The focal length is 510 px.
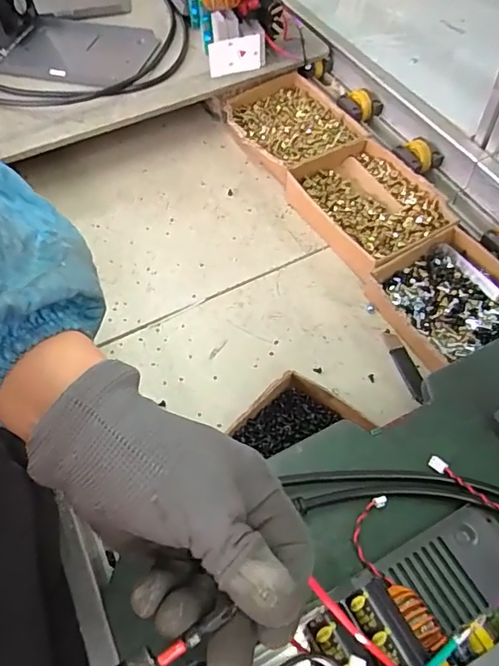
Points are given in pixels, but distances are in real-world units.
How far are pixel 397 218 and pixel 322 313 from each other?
6.92 inches

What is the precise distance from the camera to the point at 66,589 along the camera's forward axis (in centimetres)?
41.3

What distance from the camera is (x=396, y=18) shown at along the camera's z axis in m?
0.858

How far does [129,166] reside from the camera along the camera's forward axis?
2.711 feet

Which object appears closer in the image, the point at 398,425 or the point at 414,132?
the point at 398,425

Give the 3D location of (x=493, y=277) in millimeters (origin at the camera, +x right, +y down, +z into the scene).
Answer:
(298, -67, 624)

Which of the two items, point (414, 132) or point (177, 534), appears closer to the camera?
point (177, 534)

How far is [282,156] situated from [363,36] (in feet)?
0.918

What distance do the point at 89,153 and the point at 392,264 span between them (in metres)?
0.531

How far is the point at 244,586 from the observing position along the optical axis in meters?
0.210

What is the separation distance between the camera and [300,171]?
2.461ft

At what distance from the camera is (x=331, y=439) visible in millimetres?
465

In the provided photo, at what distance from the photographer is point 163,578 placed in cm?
22.3

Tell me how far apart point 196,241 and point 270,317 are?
168 millimetres

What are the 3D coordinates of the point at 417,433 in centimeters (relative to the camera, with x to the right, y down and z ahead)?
(15.4, 9.1, 46.6)

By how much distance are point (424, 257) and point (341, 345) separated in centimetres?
16.1

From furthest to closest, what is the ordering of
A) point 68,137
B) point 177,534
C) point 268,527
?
point 68,137 → point 268,527 → point 177,534

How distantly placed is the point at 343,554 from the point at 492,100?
0.571 m

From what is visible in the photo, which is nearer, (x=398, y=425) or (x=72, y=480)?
(x=72, y=480)

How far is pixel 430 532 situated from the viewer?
41.7cm

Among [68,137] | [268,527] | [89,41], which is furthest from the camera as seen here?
[89,41]

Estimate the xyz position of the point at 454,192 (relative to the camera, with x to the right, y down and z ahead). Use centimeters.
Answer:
(28.9, -19.7, 72.0)

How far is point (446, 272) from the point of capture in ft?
2.116
